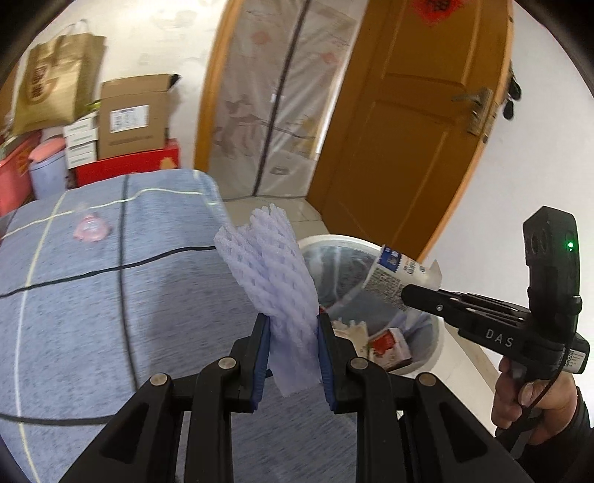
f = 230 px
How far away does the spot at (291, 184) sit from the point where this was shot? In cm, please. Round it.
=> It's 153 centimetres away.
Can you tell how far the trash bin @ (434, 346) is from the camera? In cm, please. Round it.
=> The camera is 23 centimetres from the trash bin @ (434, 346).
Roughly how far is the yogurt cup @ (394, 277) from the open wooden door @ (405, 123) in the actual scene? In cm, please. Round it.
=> Best guess: 86 centimetres.
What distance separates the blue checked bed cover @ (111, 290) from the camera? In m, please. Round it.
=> 0.18 metres.
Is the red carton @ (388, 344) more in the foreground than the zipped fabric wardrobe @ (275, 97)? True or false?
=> true
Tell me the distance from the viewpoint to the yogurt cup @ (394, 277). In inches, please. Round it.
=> Looks like 7 inches.
